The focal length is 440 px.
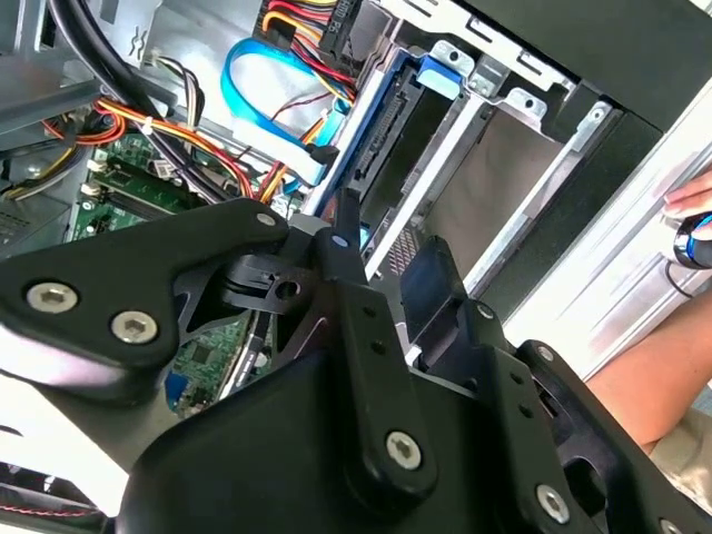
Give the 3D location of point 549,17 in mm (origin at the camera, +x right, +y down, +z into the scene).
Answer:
(64, -82, 144)

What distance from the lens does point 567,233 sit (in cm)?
18.3

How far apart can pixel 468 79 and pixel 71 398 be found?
0.537ft

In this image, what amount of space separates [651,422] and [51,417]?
1.583 feet

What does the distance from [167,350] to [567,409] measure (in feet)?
0.30

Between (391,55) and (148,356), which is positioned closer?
(148,356)

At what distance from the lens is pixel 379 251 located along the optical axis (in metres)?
0.21

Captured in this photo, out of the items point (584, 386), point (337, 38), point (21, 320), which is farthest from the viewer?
point (337, 38)

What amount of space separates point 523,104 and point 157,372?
0.16 meters

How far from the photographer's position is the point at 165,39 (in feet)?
0.98

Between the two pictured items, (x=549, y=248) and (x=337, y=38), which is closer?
(x=337, y=38)

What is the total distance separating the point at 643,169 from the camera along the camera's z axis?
352mm

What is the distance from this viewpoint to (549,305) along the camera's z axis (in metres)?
0.41

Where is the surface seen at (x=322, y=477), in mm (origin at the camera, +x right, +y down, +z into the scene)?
(-5, 31, 63)

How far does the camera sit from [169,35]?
298 mm

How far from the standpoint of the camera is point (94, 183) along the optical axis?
1.040 feet

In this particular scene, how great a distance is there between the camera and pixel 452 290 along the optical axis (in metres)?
0.13

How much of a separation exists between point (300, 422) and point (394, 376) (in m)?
0.02

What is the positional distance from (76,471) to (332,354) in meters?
0.04

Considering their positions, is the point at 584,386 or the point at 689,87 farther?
the point at 689,87

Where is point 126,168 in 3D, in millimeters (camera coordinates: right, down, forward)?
(-169, -71, 322)

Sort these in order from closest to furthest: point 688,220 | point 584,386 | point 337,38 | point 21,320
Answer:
point 21,320
point 584,386
point 337,38
point 688,220

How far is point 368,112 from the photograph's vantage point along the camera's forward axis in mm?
186
